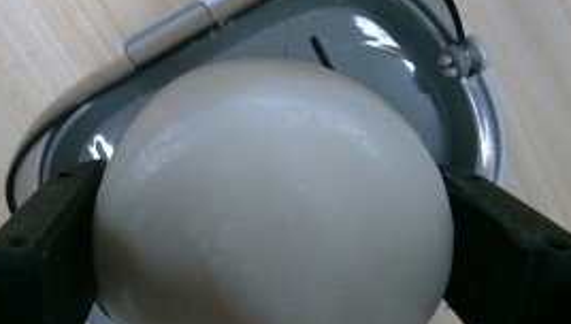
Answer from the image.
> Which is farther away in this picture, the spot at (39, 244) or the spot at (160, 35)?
spot at (160, 35)
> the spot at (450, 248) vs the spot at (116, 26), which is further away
spot at (116, 26)
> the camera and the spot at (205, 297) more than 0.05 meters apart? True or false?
True.
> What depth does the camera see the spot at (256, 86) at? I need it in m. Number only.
0.075
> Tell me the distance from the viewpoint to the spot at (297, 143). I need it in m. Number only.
0.074
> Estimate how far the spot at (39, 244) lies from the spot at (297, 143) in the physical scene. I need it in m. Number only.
0.041
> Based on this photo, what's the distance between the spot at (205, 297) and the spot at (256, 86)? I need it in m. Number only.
0.036
